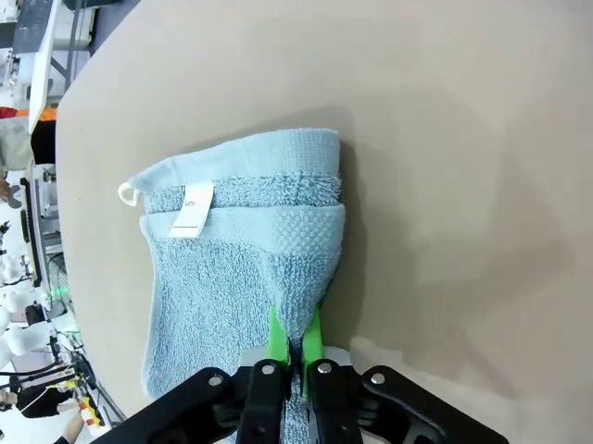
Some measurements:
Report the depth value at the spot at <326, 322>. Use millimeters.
154 mm
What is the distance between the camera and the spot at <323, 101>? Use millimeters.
136 mm
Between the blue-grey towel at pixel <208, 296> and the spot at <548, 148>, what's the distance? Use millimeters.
186 mm
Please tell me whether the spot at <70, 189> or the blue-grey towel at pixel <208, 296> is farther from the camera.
the spot at <70, 189>
